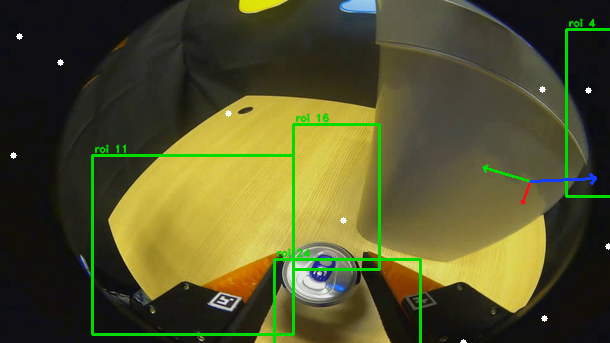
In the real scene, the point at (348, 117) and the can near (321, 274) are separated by 433 mm, point to point.
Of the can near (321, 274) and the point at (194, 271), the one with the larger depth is the point at (194, 271).
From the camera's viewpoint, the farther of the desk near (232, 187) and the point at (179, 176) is the point at (179, 176).
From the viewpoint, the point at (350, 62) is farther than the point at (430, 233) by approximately 249 mm.
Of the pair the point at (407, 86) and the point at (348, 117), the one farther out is the point at (348, 117).
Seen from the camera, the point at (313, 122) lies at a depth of 446 mm.
